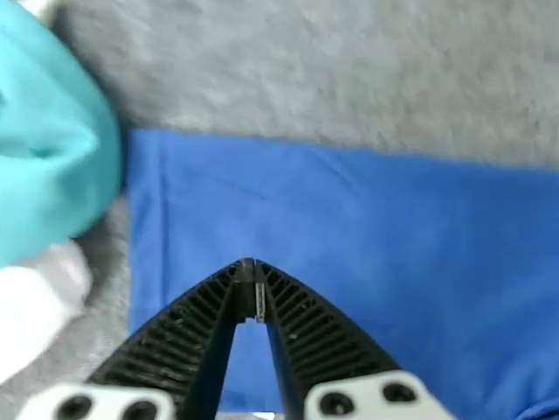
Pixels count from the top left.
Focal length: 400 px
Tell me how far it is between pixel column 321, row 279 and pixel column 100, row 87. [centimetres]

~15.1 centimetres

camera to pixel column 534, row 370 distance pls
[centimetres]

The depth is 21.9 centimetres.

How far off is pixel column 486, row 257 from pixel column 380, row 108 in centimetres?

That's roughly 9.8 centimetres.

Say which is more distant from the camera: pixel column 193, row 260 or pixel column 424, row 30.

Pixel column 193, row 260 is more distant.

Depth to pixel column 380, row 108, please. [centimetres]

It's about 20.0 centimetres away.

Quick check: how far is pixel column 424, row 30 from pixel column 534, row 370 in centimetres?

approx 19.1 centimetres

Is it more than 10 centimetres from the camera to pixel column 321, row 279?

yep

